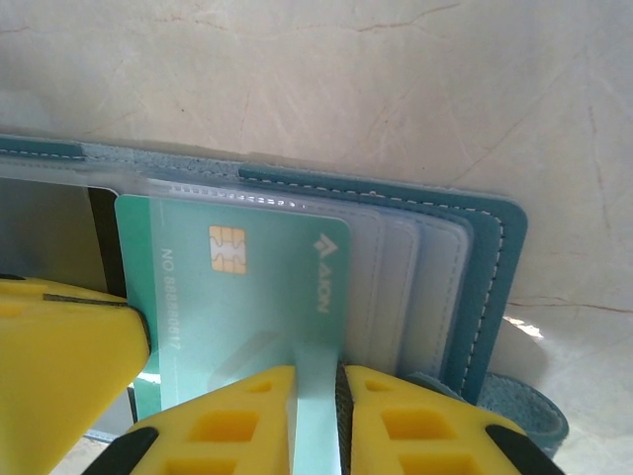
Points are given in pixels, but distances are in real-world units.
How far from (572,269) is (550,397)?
3.2cm

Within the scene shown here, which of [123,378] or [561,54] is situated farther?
[123,378]

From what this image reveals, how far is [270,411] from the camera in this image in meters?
0.068

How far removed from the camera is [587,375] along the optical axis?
3.19 inches

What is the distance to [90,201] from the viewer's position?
93mm

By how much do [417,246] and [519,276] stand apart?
21mm

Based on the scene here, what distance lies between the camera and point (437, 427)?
6.7 centimetres

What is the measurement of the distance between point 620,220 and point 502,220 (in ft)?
0.063

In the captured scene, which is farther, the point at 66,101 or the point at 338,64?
the point at 66,101

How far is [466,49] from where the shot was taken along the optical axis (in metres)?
0.065

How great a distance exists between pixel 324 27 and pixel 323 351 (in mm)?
66

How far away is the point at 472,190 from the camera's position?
74mm

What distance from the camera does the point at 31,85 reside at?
0.310ft

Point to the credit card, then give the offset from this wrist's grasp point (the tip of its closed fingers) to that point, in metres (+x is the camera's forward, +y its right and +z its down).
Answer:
(242, 292), offset (-0.007, -0.017, -0.023)

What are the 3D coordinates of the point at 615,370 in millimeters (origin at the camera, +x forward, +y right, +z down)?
(79, 62, 27)

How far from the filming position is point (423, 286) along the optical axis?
0.080 m

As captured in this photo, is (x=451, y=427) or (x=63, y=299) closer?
(x=451, y=427)

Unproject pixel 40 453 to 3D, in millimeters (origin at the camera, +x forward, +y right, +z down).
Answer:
(71, -50, 40)
